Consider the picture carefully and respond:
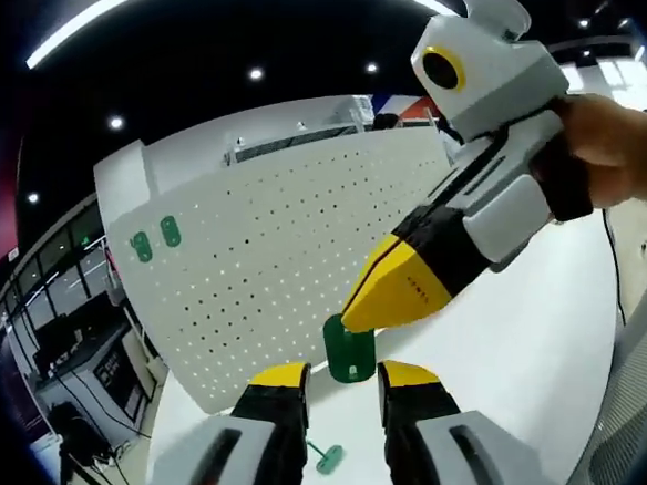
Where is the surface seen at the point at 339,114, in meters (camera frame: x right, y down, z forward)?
(0.193, -1.751, 2.856)

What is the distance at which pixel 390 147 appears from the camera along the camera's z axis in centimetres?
43.3

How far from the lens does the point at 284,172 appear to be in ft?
1.16

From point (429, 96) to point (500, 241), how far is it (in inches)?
213.99

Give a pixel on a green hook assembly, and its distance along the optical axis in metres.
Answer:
(348, 350), 0.106 metres

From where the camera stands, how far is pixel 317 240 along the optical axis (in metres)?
0.38

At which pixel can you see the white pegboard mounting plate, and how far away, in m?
(278, 259), 0.353 m

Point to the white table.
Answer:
(533,359)

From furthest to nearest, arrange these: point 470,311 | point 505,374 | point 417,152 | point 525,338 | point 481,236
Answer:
1. point 417,152
2. point 470,311
3. point 525,338
4. point 505,374
5. point 481,236

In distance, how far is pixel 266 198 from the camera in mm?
343

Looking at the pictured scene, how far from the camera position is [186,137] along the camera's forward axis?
2308 mm

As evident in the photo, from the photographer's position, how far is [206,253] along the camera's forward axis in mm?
310

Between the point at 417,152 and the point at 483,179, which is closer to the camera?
the point at 483,179

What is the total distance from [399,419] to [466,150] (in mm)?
140

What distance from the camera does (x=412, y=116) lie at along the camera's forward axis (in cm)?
371.6

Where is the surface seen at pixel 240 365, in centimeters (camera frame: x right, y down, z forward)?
(-13.8, 19.9, 32.7)

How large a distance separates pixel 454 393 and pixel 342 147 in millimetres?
421

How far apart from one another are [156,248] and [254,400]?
0.31m

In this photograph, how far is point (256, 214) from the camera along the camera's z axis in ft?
1.11

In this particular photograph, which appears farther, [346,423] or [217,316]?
[217,316]
